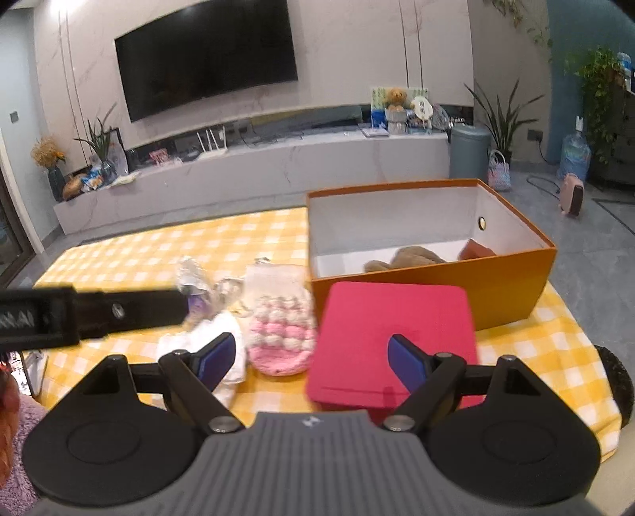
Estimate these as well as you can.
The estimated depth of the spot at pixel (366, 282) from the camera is 0.274 m.
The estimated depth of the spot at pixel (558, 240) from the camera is 1.110 m.
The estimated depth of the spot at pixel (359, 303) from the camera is 0.242 m.
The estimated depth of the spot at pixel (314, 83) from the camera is 1.638 m.
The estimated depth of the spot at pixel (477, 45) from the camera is 1.353 m.
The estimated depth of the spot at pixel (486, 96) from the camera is 1.561 m.
